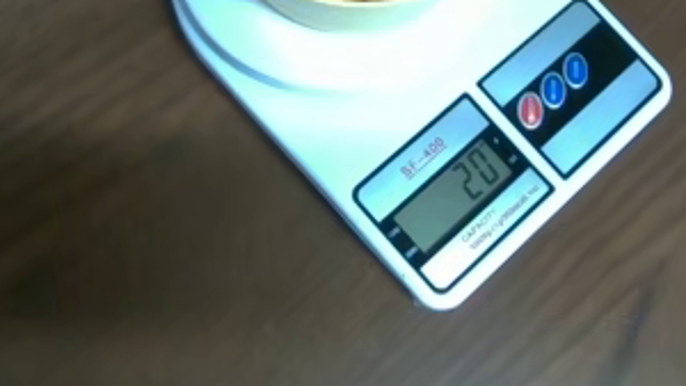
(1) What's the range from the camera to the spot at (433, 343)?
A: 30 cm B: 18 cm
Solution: A
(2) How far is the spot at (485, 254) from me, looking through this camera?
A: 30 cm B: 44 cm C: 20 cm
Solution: A
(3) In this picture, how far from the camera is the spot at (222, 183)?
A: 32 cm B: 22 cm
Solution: A
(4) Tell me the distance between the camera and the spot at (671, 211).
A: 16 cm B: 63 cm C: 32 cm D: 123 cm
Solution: C
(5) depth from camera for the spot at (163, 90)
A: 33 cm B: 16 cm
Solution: A
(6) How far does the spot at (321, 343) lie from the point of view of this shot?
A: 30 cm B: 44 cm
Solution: A
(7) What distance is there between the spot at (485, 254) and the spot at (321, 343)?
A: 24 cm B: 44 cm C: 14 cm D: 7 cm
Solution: D
